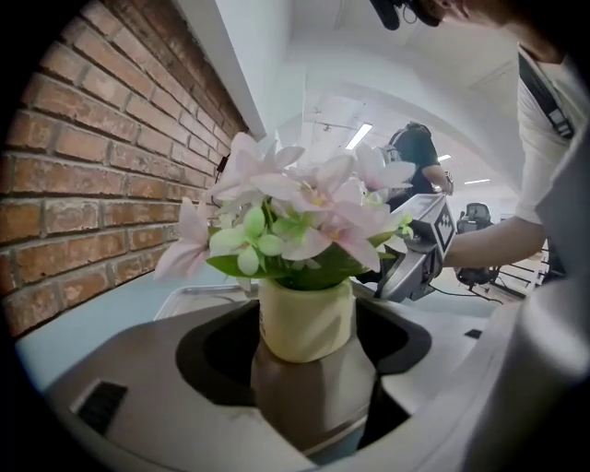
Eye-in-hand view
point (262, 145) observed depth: 765 millimetres.
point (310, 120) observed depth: 2449 millimetres.
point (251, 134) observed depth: 737 millimetres.
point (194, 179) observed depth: 393 millimetres.
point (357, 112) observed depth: 2037 millimetres.
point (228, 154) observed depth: 587 millimetres.
